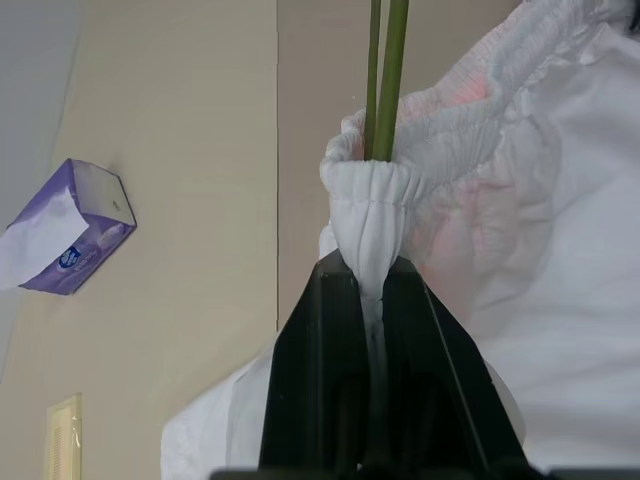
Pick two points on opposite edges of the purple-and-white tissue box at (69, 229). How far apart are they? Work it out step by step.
Physical span ≈ 14.8 cm
Edge pixels: (21, 285), (116, 176)
Span in the image = sqrt((116 - 21)^2 + (285 - 176)^2) = 145 px
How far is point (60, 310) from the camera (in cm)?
43.6
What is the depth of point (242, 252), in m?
0.33
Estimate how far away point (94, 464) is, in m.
0.35
